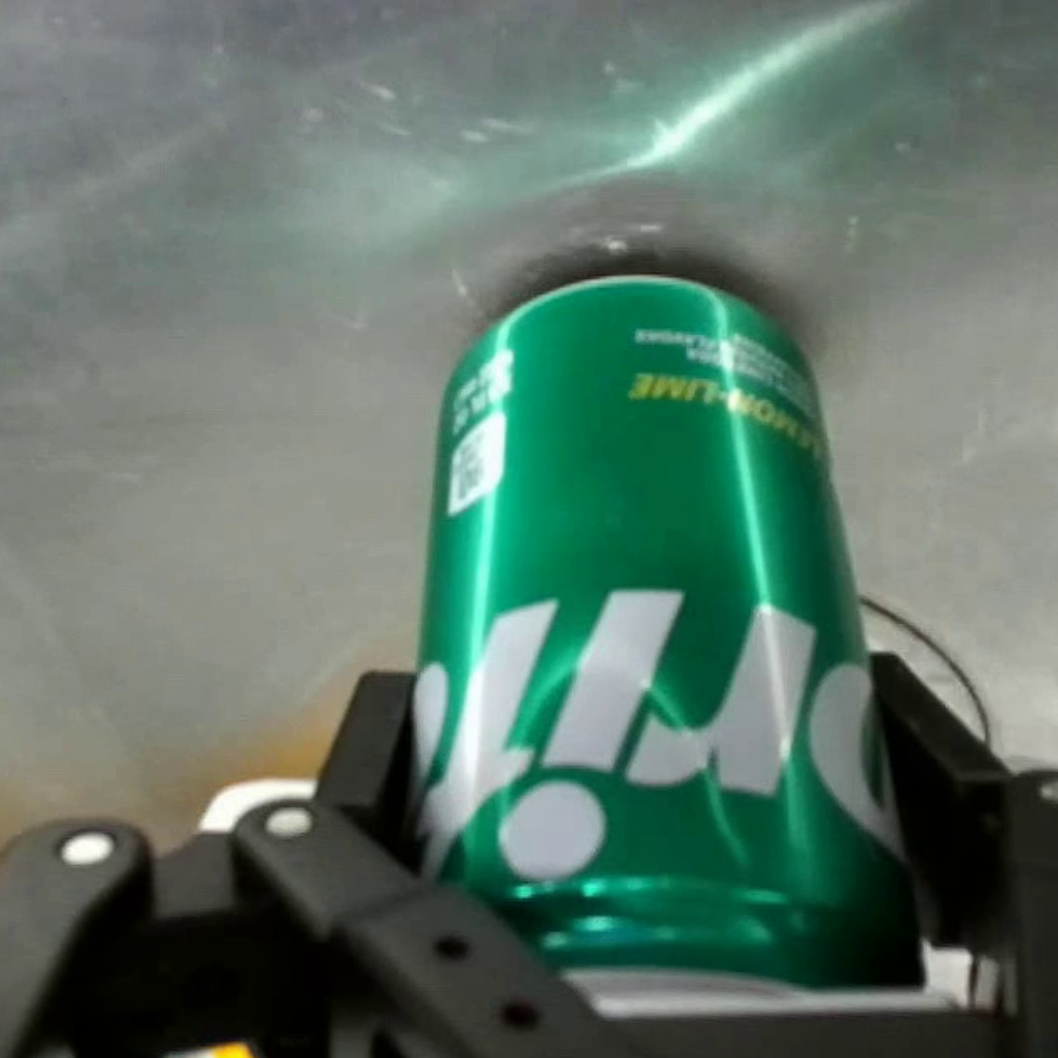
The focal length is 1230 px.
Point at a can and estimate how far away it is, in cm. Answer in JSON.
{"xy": [638, 503], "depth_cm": 13.2}
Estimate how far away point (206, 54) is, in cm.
16.0
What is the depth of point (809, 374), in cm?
16.6
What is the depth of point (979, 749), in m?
0.139
